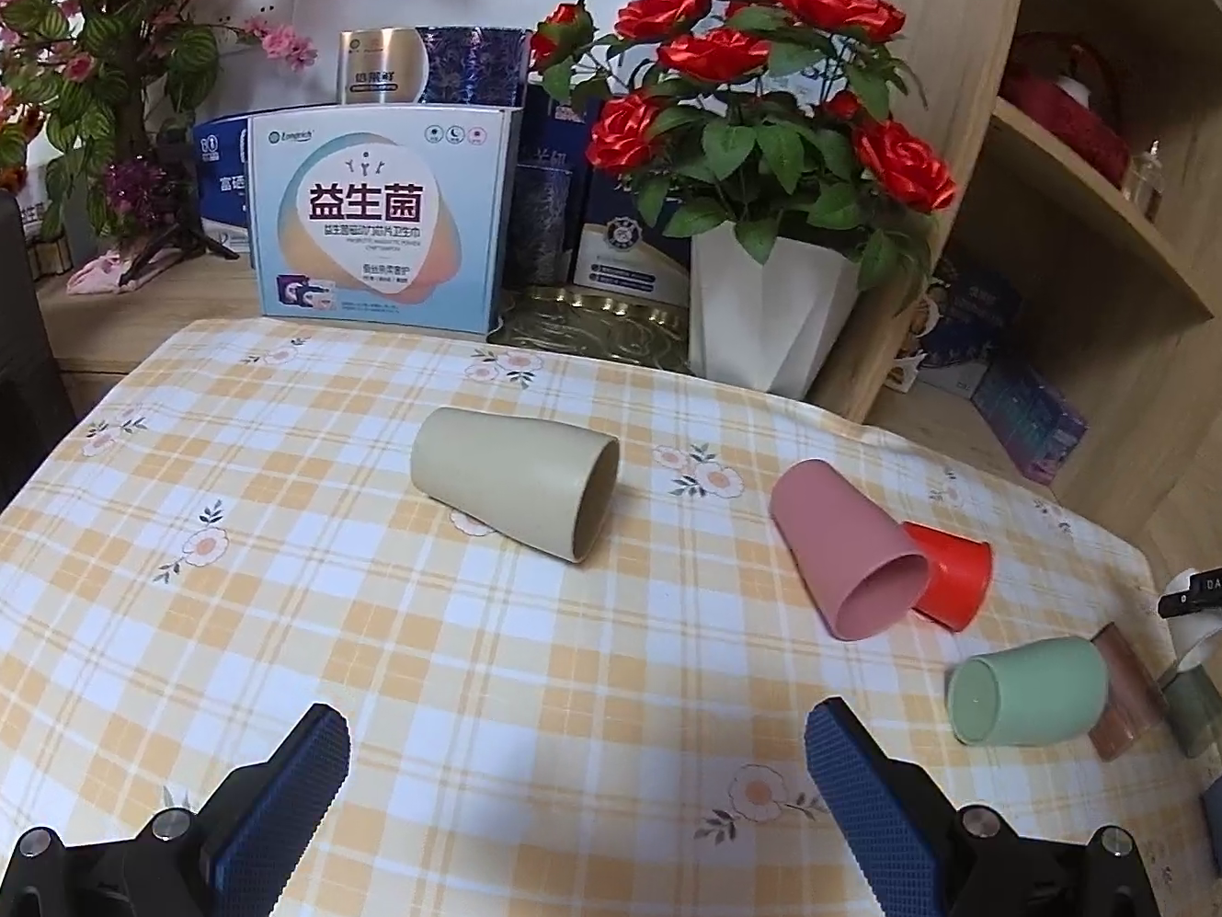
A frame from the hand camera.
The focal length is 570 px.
Measured across, the beige cup near x=512, y=492 comes to 62 millimeters.
Measured end to end, the beige cup near x=512, y=492 is approximately 119 millimeters.
Between the mint-green cup near x=1028, y=689 and the smaller red cup near x=955, y=575, the one closer to the camera is the mint-green cup.
The pink cup near x=839, y=557 sits 290 millimeters from the camera.
